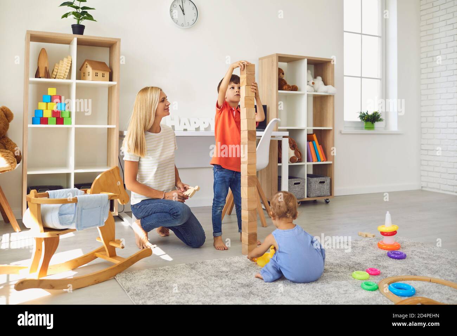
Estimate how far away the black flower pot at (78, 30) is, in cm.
311.9
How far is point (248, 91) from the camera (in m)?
2.164
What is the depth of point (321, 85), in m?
4.117
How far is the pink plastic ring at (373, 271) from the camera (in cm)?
191.1
